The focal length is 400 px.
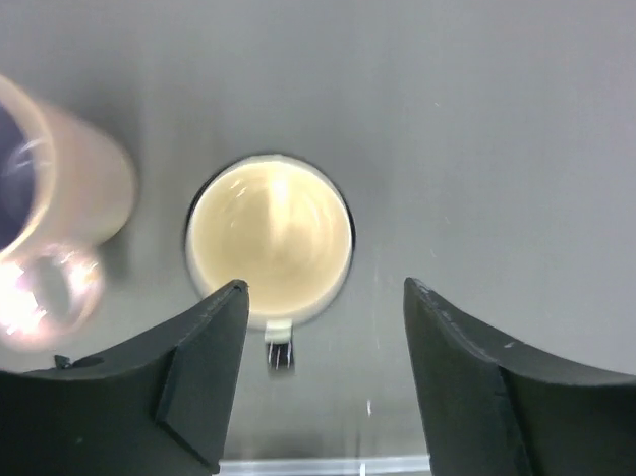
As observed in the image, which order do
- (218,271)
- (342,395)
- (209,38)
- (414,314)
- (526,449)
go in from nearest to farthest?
1. (526,449)
2. (414,314)
3. (218,271)
4. (209,38)
5. (342,395)

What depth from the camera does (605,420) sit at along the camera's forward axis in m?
0.045

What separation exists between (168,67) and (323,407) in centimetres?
26.3

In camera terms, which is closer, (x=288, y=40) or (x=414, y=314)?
(x=414, y=314)

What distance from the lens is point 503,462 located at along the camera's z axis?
0.224ft

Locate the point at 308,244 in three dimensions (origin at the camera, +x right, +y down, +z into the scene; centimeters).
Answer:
(-0.5, 0.4, 21.8)

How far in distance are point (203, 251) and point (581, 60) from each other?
314 millimetres

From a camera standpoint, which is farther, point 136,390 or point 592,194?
point 592,194

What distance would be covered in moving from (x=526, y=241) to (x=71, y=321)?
30.9 centimetres

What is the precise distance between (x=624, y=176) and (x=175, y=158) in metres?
0.344

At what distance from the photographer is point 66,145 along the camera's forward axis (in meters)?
0.175

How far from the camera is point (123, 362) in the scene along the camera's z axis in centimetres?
7.4

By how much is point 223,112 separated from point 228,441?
23.5 centimetres

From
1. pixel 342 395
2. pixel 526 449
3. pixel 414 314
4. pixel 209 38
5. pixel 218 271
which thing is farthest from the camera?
pixel 342 395

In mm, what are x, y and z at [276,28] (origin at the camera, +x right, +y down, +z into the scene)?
(-29, -144, 273)

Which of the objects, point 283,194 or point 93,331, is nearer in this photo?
point 283,194

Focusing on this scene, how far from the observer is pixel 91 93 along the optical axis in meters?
0.261

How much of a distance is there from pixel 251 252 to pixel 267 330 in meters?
0.041

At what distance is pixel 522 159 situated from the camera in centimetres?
30.0

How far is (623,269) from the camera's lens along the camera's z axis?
0.316 meters

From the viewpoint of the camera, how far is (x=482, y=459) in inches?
2.89

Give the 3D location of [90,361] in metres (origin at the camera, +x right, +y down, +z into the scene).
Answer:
(-0.044, 0.024, 0.076)

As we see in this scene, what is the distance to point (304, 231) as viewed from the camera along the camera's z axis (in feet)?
0.709
